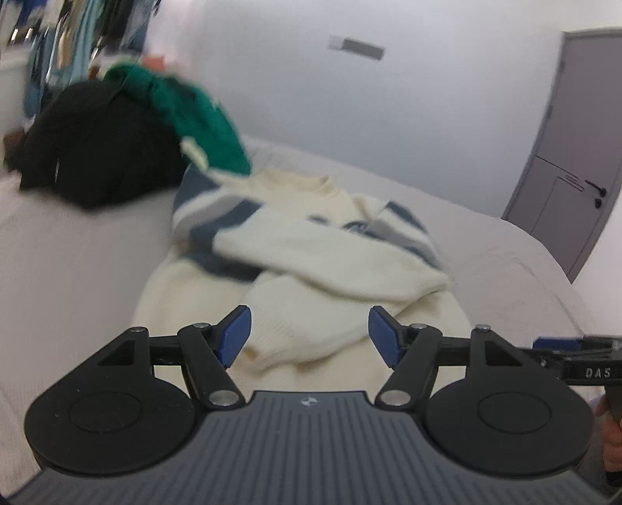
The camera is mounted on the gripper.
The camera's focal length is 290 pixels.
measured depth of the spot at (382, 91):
148.3 cm
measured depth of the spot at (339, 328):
29.0 cm
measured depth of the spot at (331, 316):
29.8 cm
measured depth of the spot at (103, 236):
32.8 cm
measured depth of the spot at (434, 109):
148.0 cm
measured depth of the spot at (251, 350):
24.1 cm
